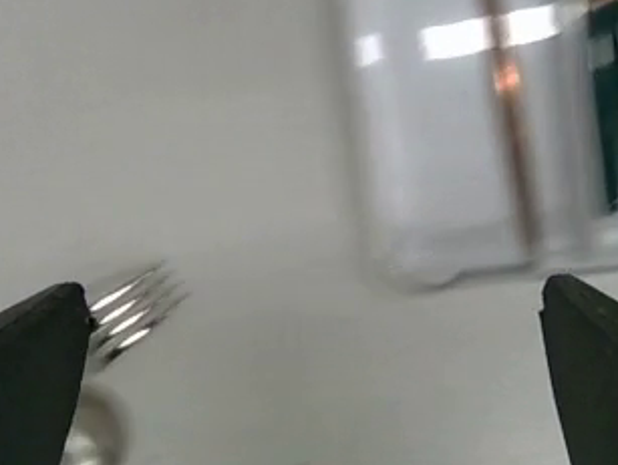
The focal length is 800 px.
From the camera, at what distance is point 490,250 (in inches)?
12.90

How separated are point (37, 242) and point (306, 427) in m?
0.149

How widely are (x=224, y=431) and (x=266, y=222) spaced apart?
0.098 metres

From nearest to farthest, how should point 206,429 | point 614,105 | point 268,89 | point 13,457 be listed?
point 13,457 → point 614,105 → point 268,89 → point 206,429

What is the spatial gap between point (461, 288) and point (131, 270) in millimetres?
147

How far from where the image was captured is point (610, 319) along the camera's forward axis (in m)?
0.115

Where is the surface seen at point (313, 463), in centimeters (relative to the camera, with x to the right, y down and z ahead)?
(0.2, 10.3, 35.9)

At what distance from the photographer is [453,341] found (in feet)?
1.116

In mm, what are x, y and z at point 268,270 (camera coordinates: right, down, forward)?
(-17, 17, 351)

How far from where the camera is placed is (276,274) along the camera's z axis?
35.1cm

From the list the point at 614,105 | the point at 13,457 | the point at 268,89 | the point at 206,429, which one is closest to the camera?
the point at 13,457

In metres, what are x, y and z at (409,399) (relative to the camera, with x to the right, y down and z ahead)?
(0.044, 0.072, 0.347)

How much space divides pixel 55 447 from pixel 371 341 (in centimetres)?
22.4

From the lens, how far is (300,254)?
1.140 ft

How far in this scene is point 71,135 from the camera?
36.0cm

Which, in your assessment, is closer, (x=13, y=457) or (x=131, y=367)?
(x=13, y=457)

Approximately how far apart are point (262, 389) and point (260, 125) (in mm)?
117

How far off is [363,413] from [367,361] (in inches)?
0.93

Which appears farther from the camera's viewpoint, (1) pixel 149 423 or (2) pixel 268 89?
(1) pixel 149 423

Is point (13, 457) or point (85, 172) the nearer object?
point (13, 457)

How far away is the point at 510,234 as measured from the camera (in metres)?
0.326

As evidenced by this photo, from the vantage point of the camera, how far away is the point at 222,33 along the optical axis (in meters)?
0.341

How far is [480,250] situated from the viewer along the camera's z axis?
1.079ft
